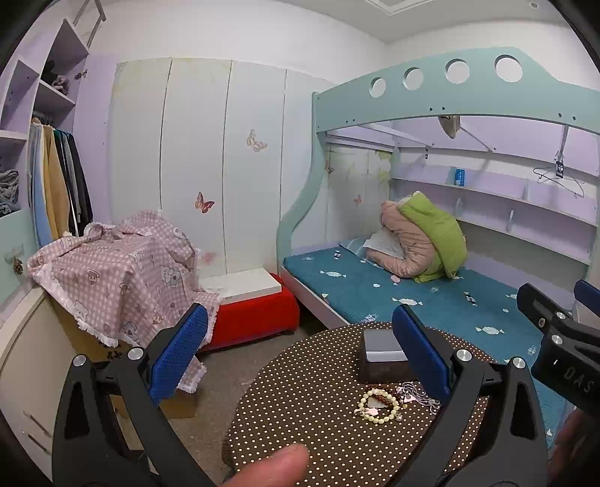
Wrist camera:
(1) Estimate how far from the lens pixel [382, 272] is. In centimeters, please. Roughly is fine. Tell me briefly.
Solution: Measured from the camera, pixel [382, 272] is 147 cm away.
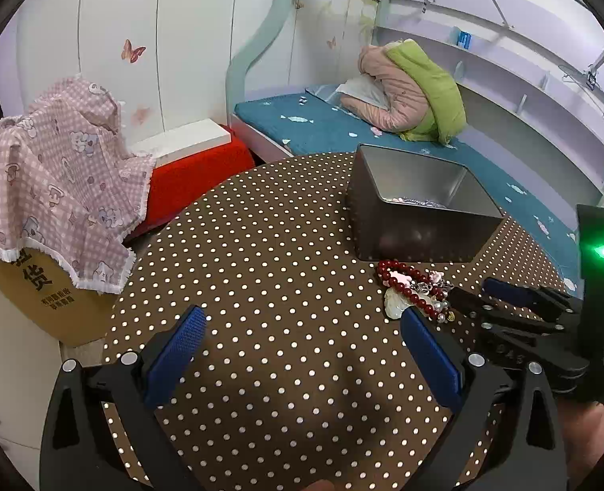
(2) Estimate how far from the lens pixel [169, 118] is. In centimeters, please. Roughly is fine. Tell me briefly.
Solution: Measured from the camera, pixel [169, 118] is 102 cm away.
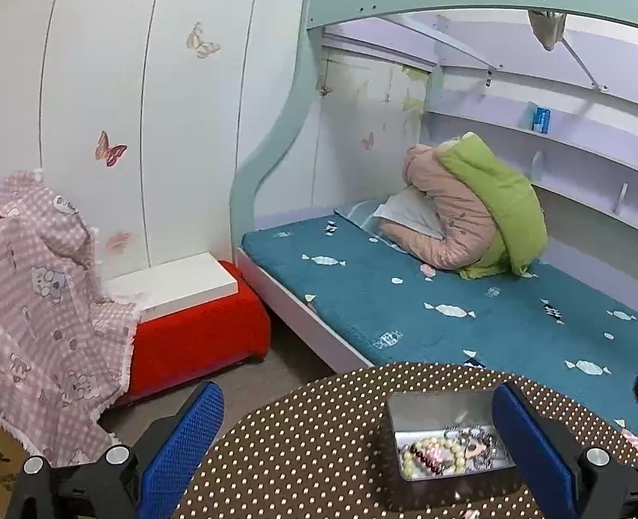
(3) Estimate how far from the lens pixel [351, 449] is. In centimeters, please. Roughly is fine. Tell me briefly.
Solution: Measured from the camera, pixel [351, 449] is 30 cm away.
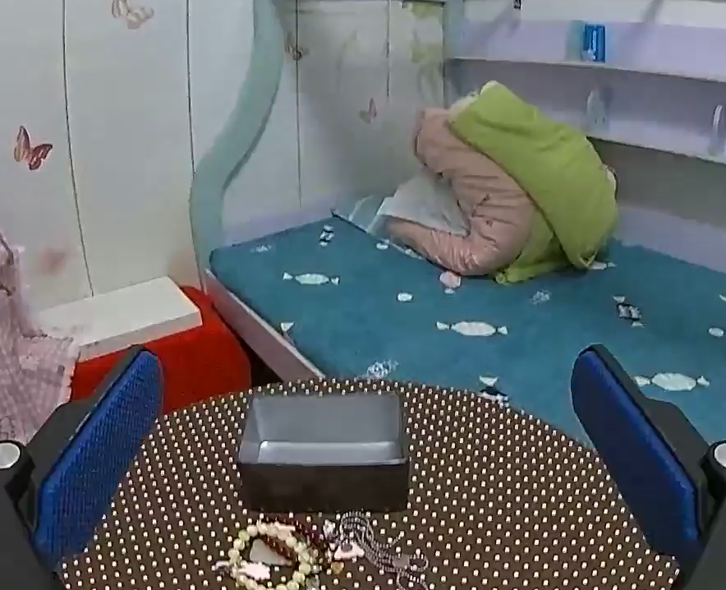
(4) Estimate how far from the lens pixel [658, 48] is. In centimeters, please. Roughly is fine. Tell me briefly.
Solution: Measured from the camera, pixel [658, 48] is 120 cm away.
